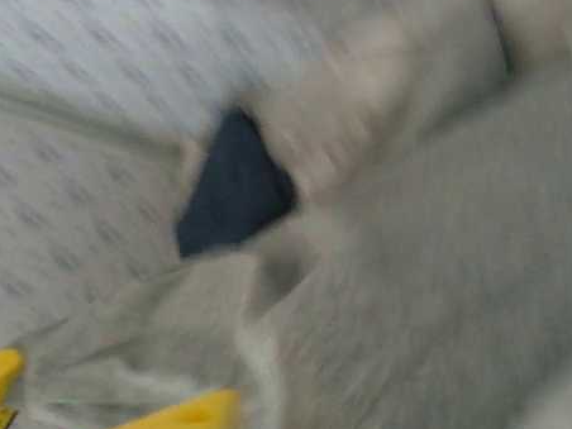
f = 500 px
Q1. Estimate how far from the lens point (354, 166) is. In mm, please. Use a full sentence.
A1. From the viewpoint of this photo, point (354, 166) is 540 mm away.

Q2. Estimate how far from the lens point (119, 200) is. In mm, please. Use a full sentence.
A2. From the viewpoint of this photo, point (119, 200) is 889 mm away.

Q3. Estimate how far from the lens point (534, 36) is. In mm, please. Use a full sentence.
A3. From the viewpoint of this photo, point (534, 36) is 402 mm away.

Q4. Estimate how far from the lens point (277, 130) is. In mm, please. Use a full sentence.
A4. From the viewpoint of this photo, point (277, 130) is 684 mm away.

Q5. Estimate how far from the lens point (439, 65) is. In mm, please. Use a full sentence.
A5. From the viewpoint of this photo, point (439, 65) is 477 mm away.

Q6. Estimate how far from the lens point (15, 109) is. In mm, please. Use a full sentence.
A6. From the viewpoint of this photo, point (15, 109) is 797 mm away.

